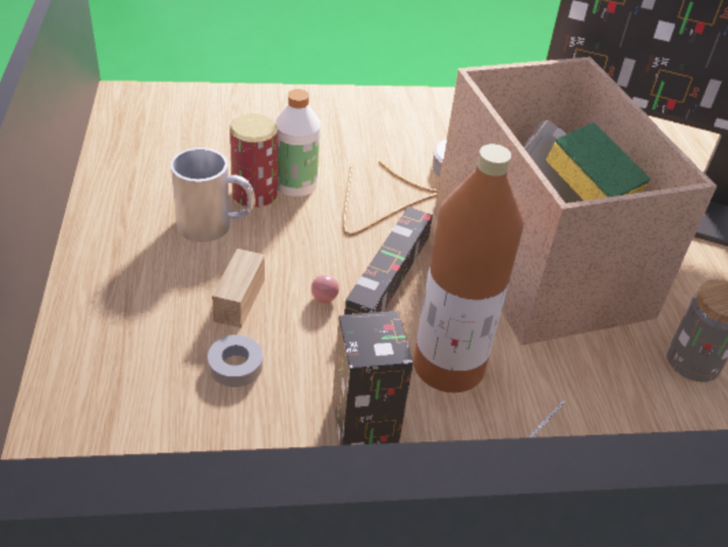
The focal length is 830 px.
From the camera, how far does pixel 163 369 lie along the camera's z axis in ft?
3.185

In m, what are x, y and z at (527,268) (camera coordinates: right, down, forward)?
(0.196, -0.006, 0.990)

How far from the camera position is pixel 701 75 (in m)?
1.150

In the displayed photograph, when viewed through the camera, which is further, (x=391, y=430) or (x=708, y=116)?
(x=708, y=116)

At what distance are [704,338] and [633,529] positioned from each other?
0.759m

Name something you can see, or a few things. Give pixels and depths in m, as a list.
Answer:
- block (238, 287): 1.013 m
- box (370, 378): 0.826 m
- mug (205, 197): 1.086 m
- can (254, 157): 1.132 m

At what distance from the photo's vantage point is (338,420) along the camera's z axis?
918 mm

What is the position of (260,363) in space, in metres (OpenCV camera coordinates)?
(-0.120, 0.103, 0.964)

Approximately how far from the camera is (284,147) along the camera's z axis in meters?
1.169

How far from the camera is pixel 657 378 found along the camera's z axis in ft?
3.339

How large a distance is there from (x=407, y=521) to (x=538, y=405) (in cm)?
74.7

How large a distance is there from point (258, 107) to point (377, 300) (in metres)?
0.521

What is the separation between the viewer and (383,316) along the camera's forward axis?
34.04 inches

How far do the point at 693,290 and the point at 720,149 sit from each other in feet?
0.765

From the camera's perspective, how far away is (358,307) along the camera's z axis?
3.327ft

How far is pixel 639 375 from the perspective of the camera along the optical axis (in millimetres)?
1019
